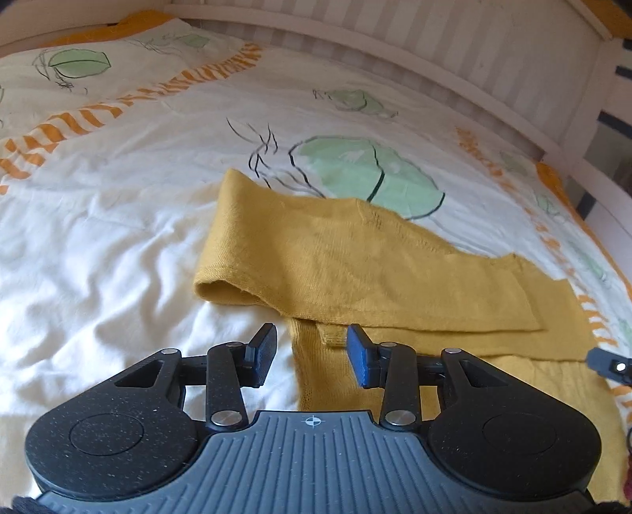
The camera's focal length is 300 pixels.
<question>is the camera less than 20 in away from the spot at pixel (237, 128)
Answer yes or no.</question>
<answer>yes</answer>
<question>So how far away from us is the spot at pixel (222, 151) in this picture?</question>
<answer>12.6 in</answer>
<question>Depth of the spot at pixel (123, 300) from the viewer?</question>
<answer>5.7 in</answer>
<question>how far away is the spot at pixel (486, 256) from the camera in this shot</question>
<answer>12.6 in</answer>
<question>9 in: is the spot at pixel (114, 258) farther than that from the camera? Answer yes or no.</question>
<answer>no</answer>
<question>Distance to the spot at pixel (450, 106) exceeds distance to the spot at pixel (175, 275) by how much?</question>
<answer>32.1 in</answer>
